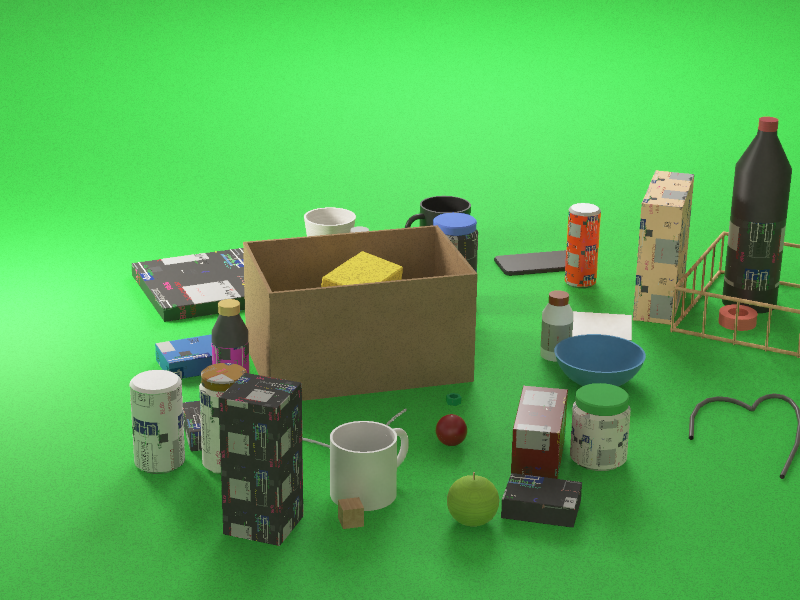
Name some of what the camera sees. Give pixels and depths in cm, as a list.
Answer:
- box (185, 355): 237.0 cm
- jar (600, 427): 209.7 cm

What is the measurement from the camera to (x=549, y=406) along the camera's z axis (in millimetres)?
2134

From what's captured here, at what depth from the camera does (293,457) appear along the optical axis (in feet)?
6.40

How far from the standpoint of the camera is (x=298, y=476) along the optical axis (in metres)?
1.98

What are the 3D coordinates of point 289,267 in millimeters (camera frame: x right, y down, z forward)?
(-166, -49, 2433)

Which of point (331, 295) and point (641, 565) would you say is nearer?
point (641, 565)

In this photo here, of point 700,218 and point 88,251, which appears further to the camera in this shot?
point 700,218

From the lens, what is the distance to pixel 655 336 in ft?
8.27

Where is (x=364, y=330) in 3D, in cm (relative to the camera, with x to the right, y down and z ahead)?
(-5.0, 4.3, 228.7)

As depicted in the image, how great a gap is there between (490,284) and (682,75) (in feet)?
4.63

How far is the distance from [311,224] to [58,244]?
1.572ft

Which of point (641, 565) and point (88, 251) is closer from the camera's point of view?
point (641, 565)

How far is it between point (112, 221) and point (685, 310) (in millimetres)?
1054

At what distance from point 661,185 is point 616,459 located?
61.2cm

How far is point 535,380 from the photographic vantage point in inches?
93.44

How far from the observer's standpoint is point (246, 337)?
89.61 inches

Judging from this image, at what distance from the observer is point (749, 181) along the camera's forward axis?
8.291ft

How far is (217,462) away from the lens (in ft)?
6.87
